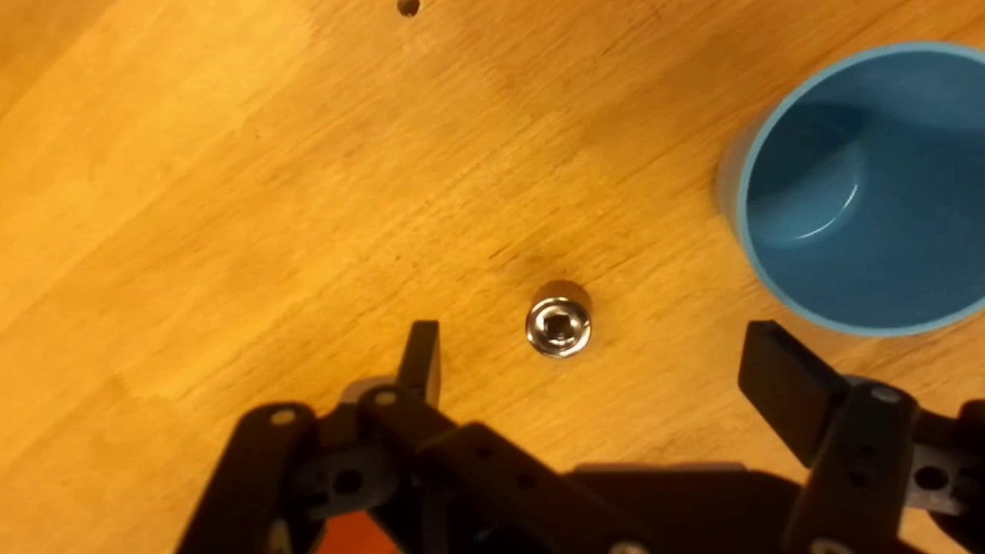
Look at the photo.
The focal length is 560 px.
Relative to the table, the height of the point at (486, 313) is 0 centimeters.
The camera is 25 centimeters above the table.
